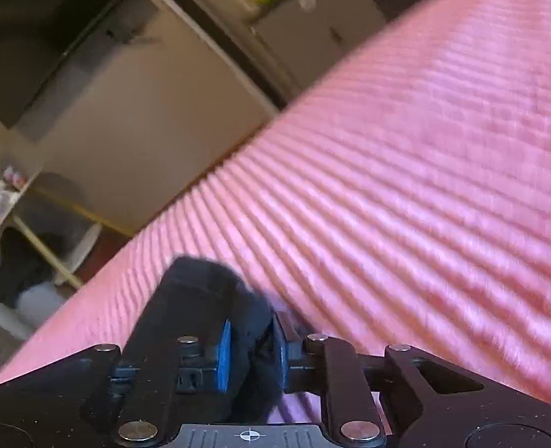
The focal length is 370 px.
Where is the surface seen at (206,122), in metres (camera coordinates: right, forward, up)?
(-0.348, 1.863, 0.524)

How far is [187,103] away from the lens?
179.5 cm

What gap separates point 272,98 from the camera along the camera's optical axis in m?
1.572

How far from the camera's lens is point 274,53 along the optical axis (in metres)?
1.392

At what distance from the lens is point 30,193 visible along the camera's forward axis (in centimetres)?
180.3

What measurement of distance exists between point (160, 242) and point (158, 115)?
1500mm

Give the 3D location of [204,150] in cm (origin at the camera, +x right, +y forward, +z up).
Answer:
(-37.2, 193.3, 38.6)

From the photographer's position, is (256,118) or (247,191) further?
(256,118)

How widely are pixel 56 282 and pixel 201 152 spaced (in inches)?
43.24

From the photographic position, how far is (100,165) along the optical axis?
1.854 meters

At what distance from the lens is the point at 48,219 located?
1.913 metres

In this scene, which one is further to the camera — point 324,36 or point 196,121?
point 196,121

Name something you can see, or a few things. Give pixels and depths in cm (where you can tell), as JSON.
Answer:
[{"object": "pants", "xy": [207, 296]}, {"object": "wall television", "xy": [41, 14], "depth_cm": 133.8}, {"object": "bedspread", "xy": [449, 200]}]

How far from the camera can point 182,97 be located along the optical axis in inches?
69.79

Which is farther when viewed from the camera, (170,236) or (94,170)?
(94,170)

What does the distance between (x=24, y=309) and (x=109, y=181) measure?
932 mm

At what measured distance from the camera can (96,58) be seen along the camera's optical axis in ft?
5.149

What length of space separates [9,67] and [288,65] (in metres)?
1.383
